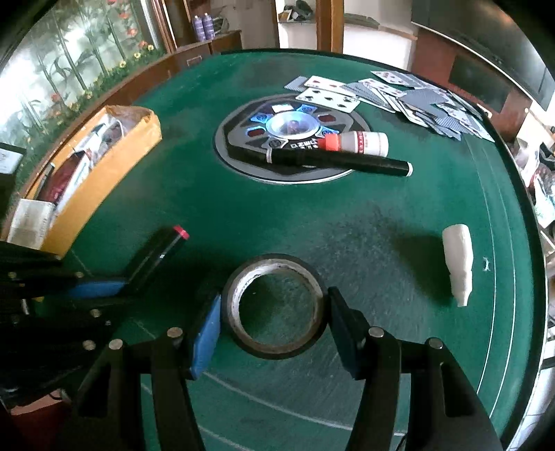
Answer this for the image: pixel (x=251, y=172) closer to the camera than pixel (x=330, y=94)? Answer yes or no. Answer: yes
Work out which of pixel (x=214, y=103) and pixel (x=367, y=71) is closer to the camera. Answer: pixel (x=214, y=103)
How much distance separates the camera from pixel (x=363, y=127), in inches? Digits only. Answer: 9.0
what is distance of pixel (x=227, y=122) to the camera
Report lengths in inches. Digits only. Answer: 10.1
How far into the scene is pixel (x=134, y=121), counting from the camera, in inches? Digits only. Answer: 10.0
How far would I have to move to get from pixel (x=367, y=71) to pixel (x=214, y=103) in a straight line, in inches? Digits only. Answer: 13.9
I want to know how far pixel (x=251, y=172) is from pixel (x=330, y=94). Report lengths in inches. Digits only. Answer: 8.1
